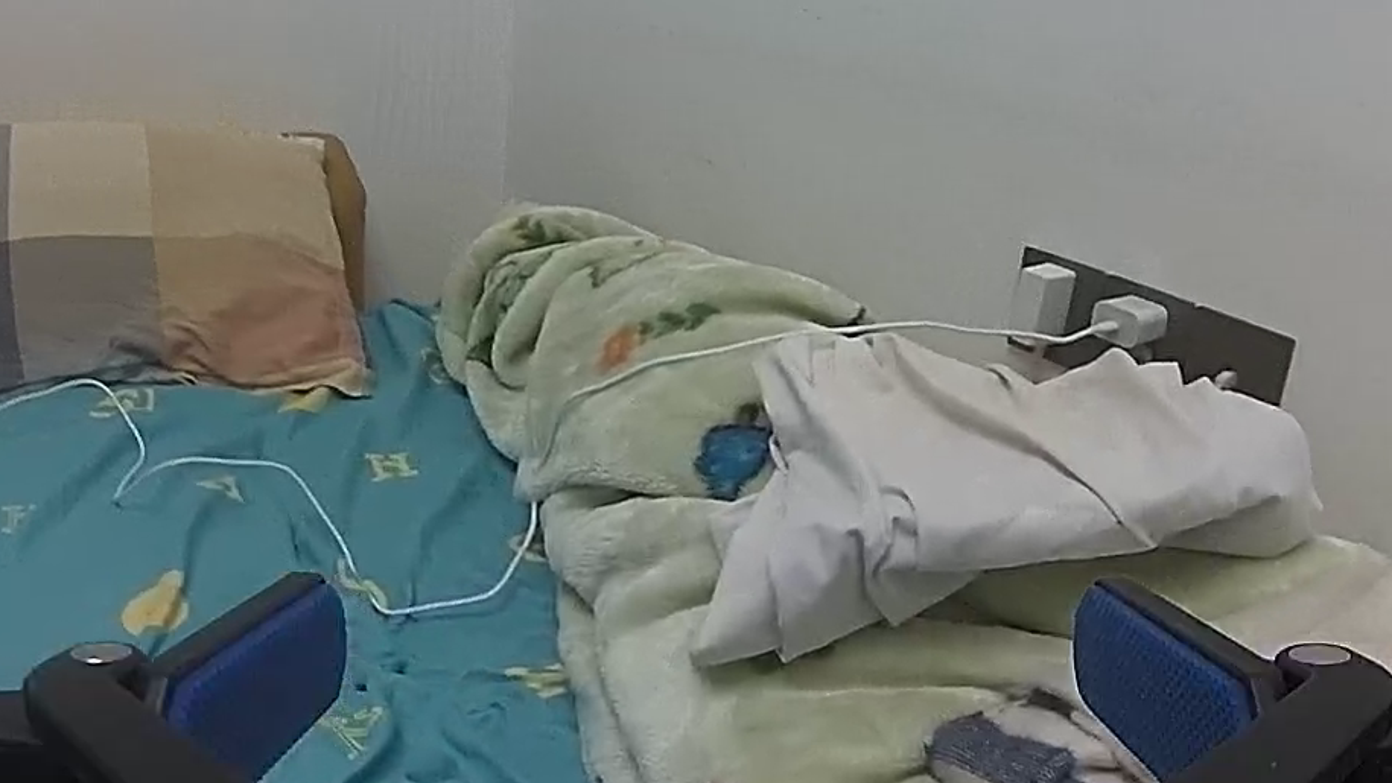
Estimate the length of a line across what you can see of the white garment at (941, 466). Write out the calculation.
True span ≈ 27.6 cm
Opposite edges: (735, 511), (1253, 399)
Span in the image = √((1253 − 735)² + (511 − 399)²) = 530 px
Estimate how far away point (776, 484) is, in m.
0.606
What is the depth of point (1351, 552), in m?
0.520
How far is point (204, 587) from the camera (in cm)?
77.4
